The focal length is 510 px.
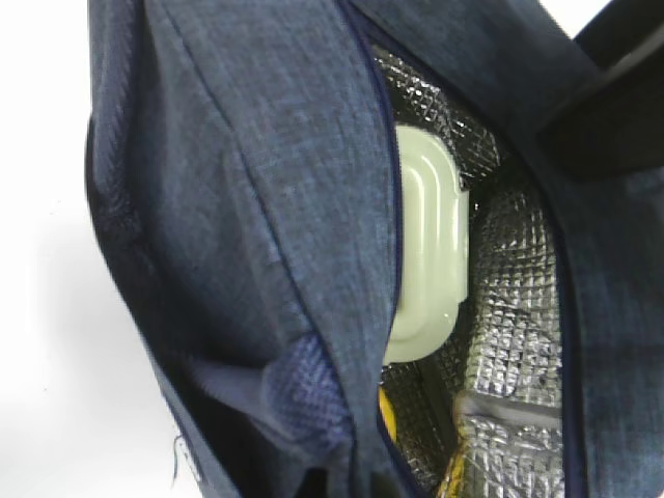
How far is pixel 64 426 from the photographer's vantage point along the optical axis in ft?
0.93

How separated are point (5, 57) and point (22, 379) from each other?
9.26 inches

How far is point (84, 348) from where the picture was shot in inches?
11.89

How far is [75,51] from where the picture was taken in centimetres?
38.4

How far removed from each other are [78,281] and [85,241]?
27 millimetres

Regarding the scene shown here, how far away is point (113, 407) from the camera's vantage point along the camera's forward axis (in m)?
0.29

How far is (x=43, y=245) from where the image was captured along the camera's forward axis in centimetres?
32.3

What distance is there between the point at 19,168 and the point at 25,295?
8.9 centimetres

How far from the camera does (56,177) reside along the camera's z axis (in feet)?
1.12

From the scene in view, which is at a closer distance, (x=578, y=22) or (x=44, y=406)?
(x=44, y=406)

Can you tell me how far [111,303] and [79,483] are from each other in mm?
99

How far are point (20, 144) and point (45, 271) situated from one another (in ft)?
0.31

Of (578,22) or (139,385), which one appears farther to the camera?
(578,22)

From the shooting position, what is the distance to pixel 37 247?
1.058 ft

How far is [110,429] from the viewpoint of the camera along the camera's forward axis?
0.940 ft

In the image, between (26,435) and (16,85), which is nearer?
(26,435)

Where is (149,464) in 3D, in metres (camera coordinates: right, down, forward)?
(-0.100, 0.127, 0.282)

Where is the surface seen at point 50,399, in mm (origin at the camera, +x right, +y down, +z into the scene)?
(-158, 94, 289)

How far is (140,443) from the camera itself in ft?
0.94

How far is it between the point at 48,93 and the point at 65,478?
0.837 ft

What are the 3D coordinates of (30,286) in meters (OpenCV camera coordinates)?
(-0.183, 0.033, 0.312)
